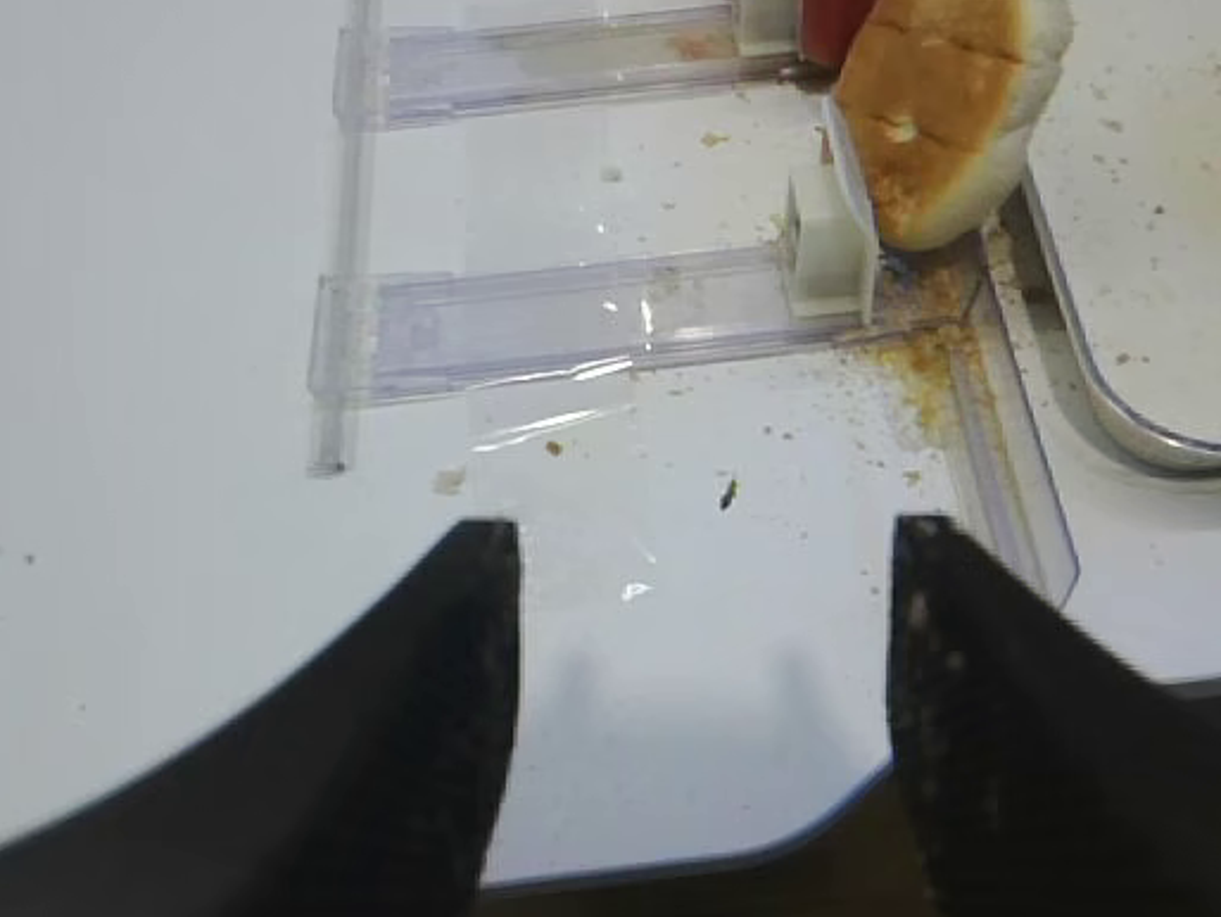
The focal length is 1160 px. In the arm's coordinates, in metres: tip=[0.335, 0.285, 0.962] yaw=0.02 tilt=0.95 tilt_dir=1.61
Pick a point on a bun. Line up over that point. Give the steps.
Bun: at (949, 74)
Where the gripper would land: (714, 877)
Offset right in the picture ≈ 0.071 m
Offset up in the picture ≈ 0.198 m
Picture right, in the arm's axes = (cos(yaw), sin(yaw)) = (cos(0.02), sin(0.02)) = (1.000, 0.020)
Picture up, in the arm's axes = (-sin(yaw), cos(yaw)) = (-0.020, 1.000)
Move = offset right × picture right + offset up × picture up = 0.071 × (1.000, 0.020) + 0.198 × (-0.020, 1.000) = (0.067, 0.199) m
New position = tip + move = (0.335, 0.285) + (0.067, 0.199) = (0.402, 0.484) m
Distance to move = √(0.067² + 0.199²) = 0.210 m
Lined up before the move (within 0.02 m)? 0.210 ≥ 0.02, so no
